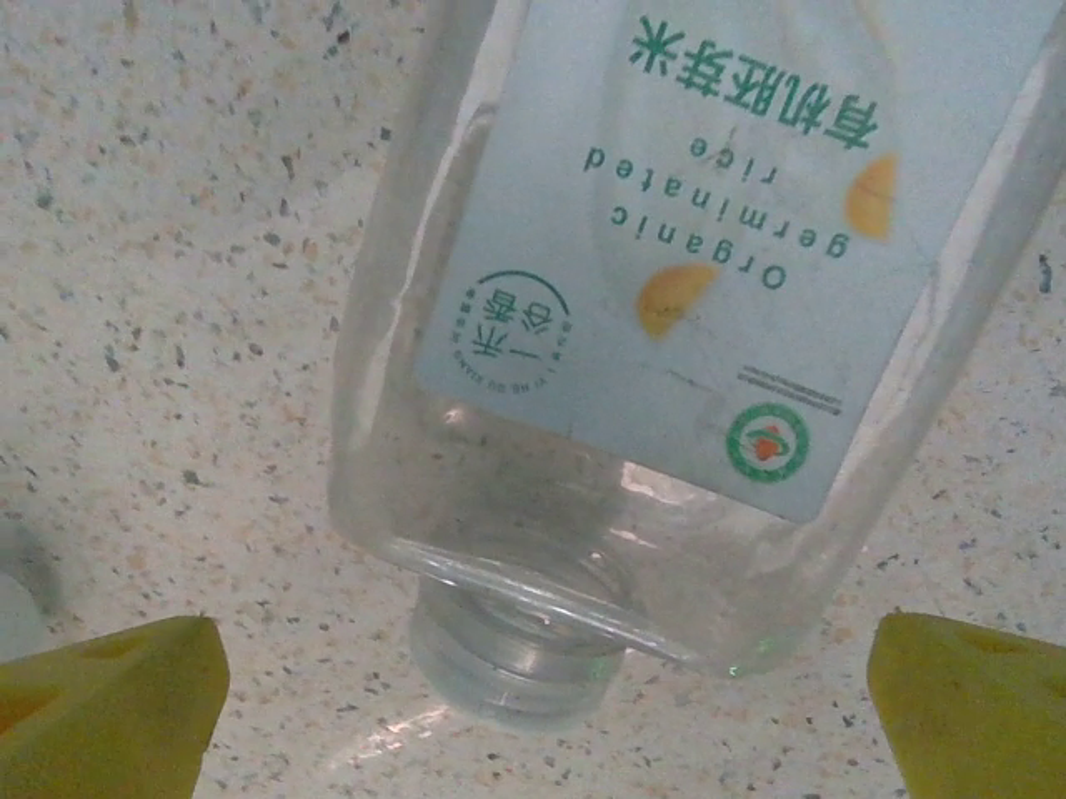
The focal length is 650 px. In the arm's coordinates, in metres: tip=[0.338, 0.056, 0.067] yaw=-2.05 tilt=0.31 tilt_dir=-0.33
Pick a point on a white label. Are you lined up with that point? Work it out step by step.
White label: pixel (720, 192)
Where the gripper would land: (555, 520)
Error right in the image ≈ 0.023 m
Error up in the image ≈ 0.063 m
Image right, in the arm's axes = (cos(yaw), sin(yaw)) = (cos(-2.05), sin(-2.05)) = (-0.461, -0.887)
Image up, in the arm's axes = (-sin(yaw), cos(yaw)) = (0.887, -0.461)
Move = error right × image right + error up × image up = 0.023 × (-0.461, -0.887) + 0.063 × (0.887, -0.461) = (0.045, -0.049) m
New position = tip + move = (0.338, 0.056) + (0.045, -0.049) = (0.383, 0.007) m
Length of the move = √(0.045² + (-0.049)²) = 0.067 m
Lined up (within 0.02 m)? 0.067 ≥ 0.02, so no
